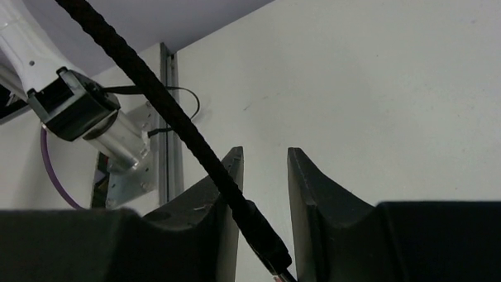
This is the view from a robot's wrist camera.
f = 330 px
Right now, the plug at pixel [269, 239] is 0.048 meters from the gripper tips.
